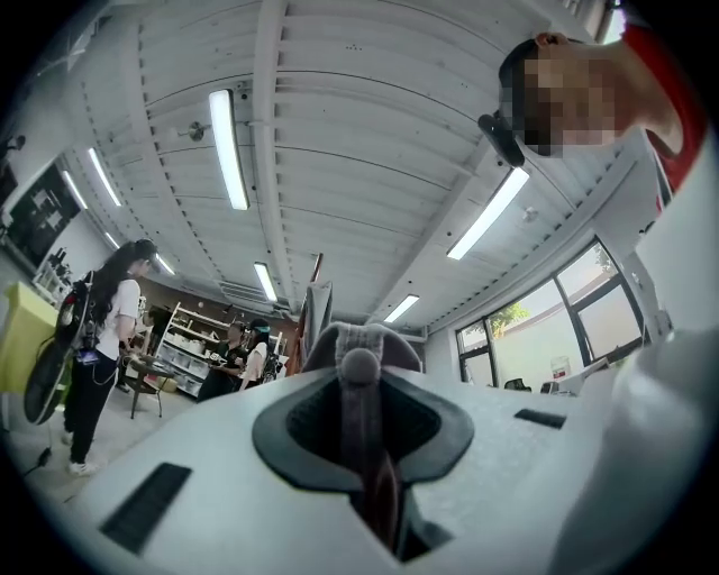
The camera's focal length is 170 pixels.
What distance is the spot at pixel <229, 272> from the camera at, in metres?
3.227

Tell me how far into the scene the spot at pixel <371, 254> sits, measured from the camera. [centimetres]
249.5

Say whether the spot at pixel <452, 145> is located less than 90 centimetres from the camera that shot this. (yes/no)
no

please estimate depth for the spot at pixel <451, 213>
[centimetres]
159.3

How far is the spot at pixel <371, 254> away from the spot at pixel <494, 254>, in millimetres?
1931

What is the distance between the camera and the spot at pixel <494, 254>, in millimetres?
2188

